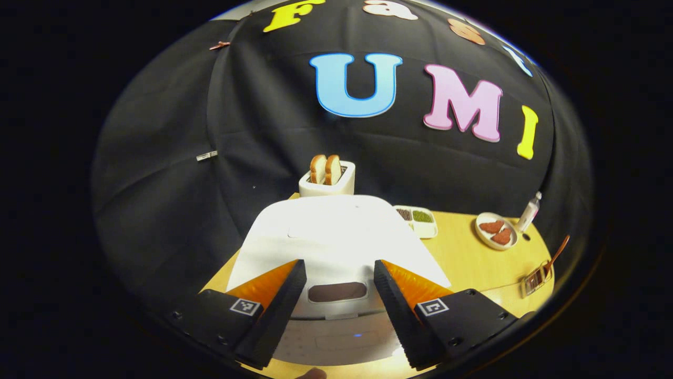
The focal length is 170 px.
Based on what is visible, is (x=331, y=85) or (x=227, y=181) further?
(x=227, y=181)

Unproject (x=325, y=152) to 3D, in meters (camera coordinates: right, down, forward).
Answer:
(-0.046, -0.171, 0.602)

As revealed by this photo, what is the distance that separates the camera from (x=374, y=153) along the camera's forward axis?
1.866 ft

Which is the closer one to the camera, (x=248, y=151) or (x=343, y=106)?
(x=343, y=106)

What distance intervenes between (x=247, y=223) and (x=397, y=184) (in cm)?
73.3

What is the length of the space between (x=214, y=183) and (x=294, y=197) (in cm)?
40.5

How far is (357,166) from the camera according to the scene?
23.69 inches

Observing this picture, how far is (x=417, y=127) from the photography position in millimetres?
490

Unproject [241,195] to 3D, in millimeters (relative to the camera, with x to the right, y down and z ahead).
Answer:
(-460, 10, 709)

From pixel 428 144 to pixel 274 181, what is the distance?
25.18 inches

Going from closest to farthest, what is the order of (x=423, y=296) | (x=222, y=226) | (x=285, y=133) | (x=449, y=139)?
(x=423, y=296) < (x=449, y=139) < (x=285, y=133) < (x=222, y=226)

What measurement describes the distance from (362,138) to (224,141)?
1.929ft

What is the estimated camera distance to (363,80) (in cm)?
45.1

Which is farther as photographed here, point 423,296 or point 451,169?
point 451,169

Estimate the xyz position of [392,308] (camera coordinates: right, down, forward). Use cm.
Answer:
(3.7, 8.9, 8.5)

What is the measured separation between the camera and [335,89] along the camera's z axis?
487mm

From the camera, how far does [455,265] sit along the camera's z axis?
323 mm

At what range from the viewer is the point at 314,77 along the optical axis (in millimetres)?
475

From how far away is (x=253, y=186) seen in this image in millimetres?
705

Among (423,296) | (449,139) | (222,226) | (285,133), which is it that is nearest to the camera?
(423,296)

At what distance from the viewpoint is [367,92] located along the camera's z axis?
0.472 metres

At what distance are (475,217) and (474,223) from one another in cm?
5.0

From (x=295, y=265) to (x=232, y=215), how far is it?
0.756 m
